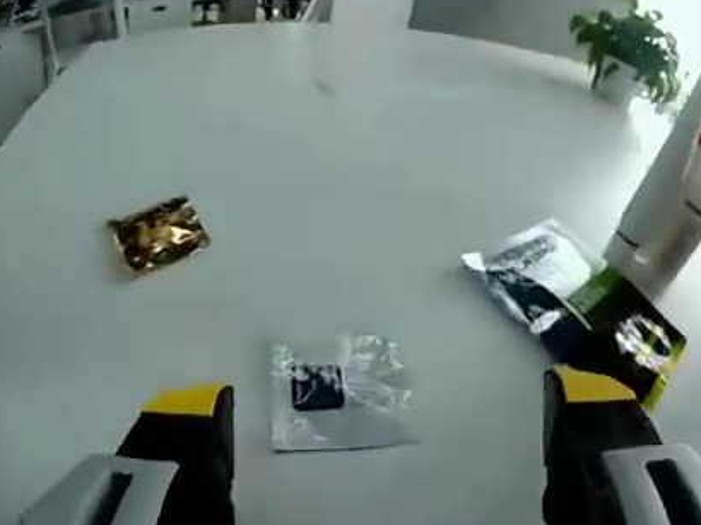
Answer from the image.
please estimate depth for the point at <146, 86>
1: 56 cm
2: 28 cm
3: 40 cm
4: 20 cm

3

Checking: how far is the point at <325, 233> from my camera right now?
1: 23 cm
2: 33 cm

1

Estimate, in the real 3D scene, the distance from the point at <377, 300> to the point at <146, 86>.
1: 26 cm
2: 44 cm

2

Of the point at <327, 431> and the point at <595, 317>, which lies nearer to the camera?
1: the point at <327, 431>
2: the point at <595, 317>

1

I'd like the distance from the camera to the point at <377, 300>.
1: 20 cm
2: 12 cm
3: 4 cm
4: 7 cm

1

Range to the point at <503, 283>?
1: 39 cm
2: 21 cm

2

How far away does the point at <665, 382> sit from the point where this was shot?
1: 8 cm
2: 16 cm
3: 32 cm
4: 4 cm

2

